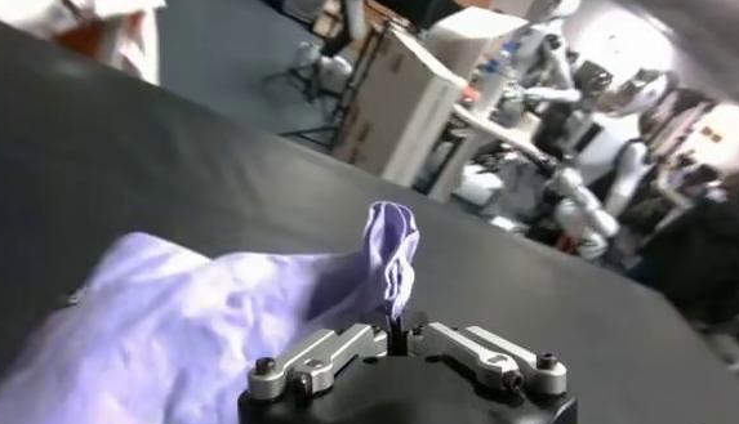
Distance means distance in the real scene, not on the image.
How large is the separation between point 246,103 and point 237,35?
1468mm

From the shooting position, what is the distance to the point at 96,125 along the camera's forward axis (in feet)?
1.353

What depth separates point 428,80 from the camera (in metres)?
1.277

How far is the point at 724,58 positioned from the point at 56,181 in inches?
292.52

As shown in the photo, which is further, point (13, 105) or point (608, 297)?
point (608, 297)

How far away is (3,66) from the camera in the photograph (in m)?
0.419

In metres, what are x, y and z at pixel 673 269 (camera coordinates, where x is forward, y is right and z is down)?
(2.534, 1.863, 0.355)

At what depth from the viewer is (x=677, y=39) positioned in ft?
18.841

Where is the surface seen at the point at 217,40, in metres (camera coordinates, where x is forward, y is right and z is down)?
(3.395, -1.213, -1.365)

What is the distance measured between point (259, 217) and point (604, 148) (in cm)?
194.8

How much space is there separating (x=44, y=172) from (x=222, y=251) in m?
0.149

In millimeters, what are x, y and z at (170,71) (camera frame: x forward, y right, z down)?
(2550, -1189, -840)

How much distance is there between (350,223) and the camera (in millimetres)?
488

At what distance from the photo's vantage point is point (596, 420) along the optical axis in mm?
411

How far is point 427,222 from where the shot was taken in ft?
1.932

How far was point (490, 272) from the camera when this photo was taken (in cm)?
55.7

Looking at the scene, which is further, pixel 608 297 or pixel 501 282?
pixel 608 297

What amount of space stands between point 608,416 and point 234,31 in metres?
4.103

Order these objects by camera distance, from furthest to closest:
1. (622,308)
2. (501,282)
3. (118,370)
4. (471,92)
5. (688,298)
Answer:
(688,298)
(471,92)
(622,308)
(501,282)
(118,370)

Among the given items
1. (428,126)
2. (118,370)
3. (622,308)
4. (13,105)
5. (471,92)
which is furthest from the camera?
(471,92)

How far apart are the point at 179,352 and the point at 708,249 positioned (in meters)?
2.994

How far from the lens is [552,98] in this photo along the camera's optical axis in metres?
2.640

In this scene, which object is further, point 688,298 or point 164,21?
point 164,21
